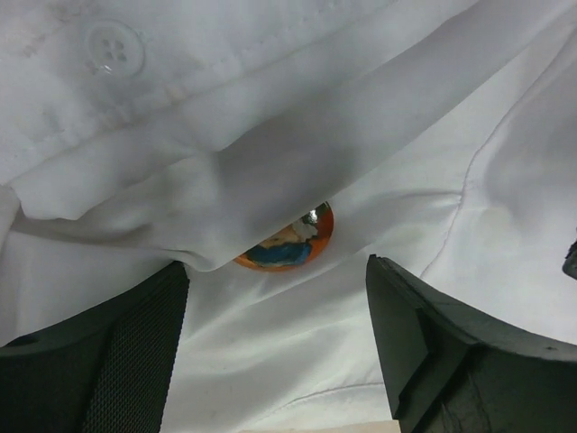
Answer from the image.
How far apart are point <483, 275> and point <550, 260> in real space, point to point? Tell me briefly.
The Euclidean distance from point <483, 275> to point <550, 260> measures 3.5 cm.
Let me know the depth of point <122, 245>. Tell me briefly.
The z-distance from the camera to point <122, 245> is 12.7 cm.
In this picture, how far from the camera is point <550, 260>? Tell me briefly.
Point <550, 260> sits 19.0 cm from the camera.
